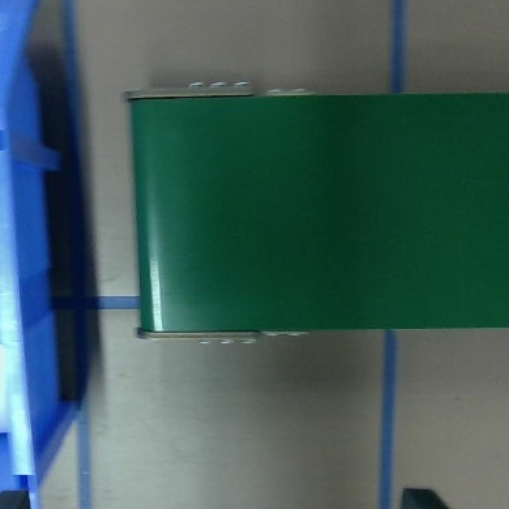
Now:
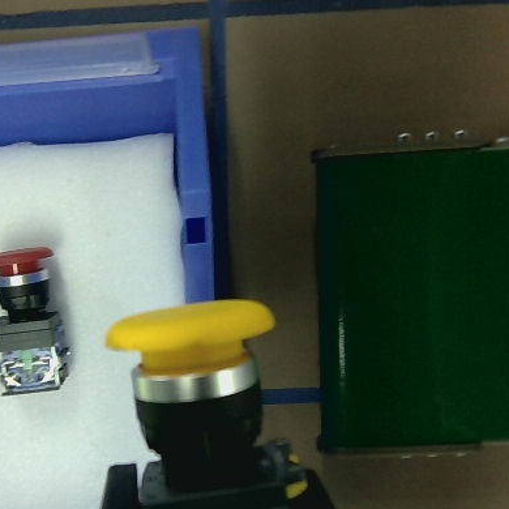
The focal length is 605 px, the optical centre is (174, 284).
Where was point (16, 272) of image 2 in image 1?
out of view
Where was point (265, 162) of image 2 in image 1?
[105, 107]
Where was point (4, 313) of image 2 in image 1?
out of view
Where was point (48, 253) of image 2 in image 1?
out of view
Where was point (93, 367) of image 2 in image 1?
out of view
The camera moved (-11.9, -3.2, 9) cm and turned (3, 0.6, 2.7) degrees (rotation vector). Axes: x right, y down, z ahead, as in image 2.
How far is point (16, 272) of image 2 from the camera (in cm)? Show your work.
In image 1: out of view, so can't triangulate
Depth ≈ 32.4 cm
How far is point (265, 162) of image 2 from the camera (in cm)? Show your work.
In image 1: (105, 107)
Lens distortion: small
With the camera's turn undone = (105, 107) rotated by (-3, -0.6, -2.7) degrees = (92, 144)
Shift in x = 92 - 265 = -173 px
Pixels from centre = 92 - 174 = -82 px
Depth = (focal length · move right - pixels from centre · move ahead) / shift = (605 · (-11.9) - (-82) · 9) / (-173) = (-7199.5 - (-738)) / (-173) = -6461.5 / (-173) = 37.3 cm
